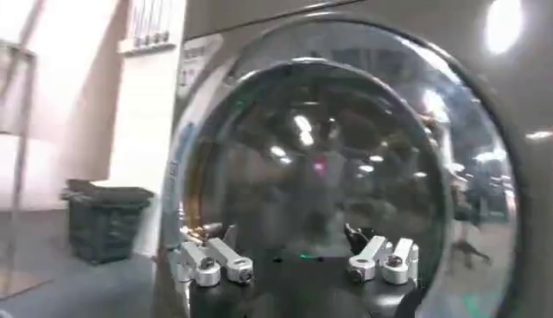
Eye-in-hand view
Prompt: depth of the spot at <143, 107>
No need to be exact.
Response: 199cm

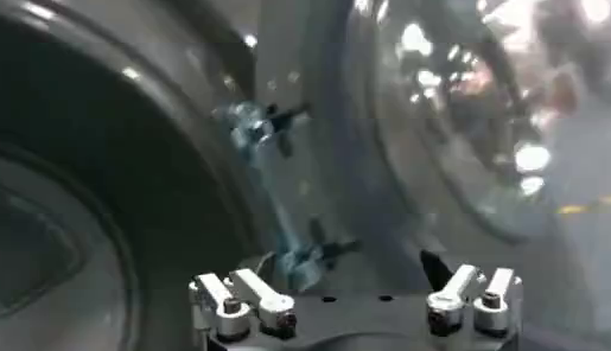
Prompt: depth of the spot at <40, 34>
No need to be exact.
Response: 27cm

